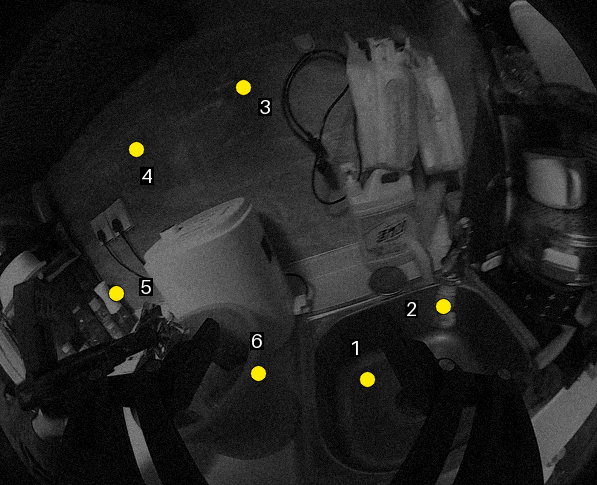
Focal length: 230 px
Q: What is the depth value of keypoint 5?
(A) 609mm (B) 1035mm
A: A
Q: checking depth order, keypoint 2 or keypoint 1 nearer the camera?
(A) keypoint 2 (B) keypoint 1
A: A
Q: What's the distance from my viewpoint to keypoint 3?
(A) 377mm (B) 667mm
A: A
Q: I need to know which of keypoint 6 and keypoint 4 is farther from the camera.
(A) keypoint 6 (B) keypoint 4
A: B
